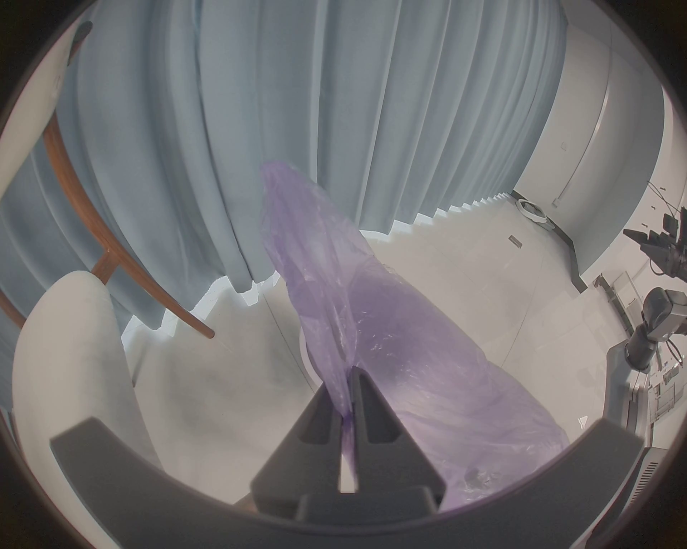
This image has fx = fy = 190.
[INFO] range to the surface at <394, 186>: 0.63 m
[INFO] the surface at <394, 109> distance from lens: 0.43 m
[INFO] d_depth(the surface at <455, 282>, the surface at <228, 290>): 0.14 m
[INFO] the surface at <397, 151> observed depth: 0.53 m
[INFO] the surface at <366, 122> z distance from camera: 0.38 m
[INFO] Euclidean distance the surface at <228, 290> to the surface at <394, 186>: 0.70 m
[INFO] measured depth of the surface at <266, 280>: 0.60 m
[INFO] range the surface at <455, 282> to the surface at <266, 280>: 0.75 m
